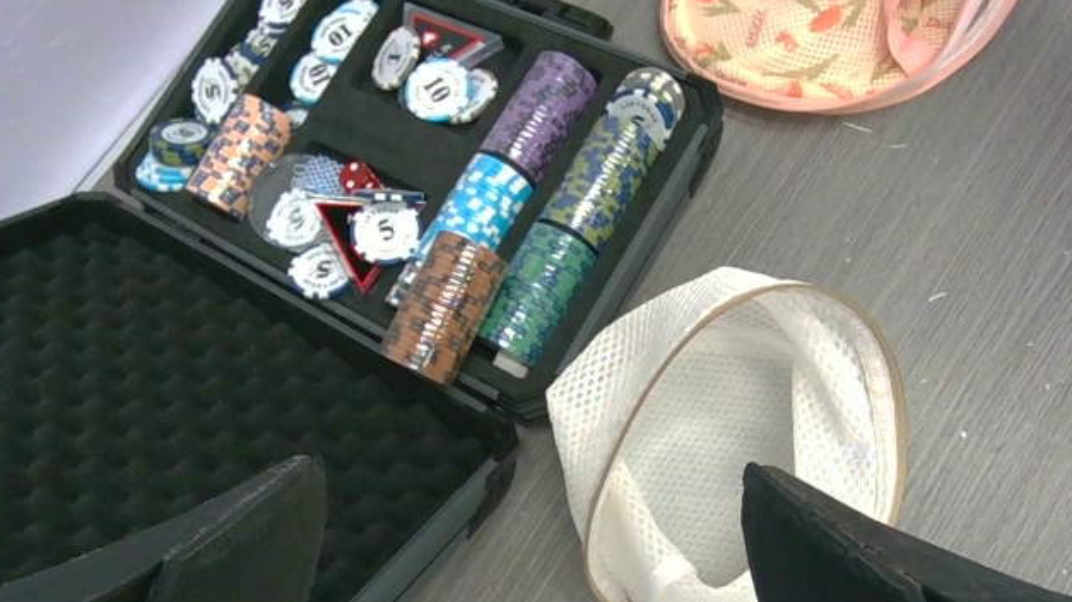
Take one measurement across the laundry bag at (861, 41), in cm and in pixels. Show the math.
Actual size: about 18.5 cm
Edge pixels: (667, 41), (987, 41)
Size in pixels = 987 - 667 = 320 px
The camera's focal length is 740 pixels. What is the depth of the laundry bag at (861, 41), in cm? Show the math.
Distance from the camera = focal length * actual size / size in pixels = 740 * 18.5 / 320 = 42.8 cm
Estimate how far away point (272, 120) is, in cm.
43.9
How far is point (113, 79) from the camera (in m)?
0.543
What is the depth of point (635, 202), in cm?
39.2
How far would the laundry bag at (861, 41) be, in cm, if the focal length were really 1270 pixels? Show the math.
Distance from the camera = focal length * actual size / size in pixels = 1270 * 18.5 / 320 = 73.4 cm
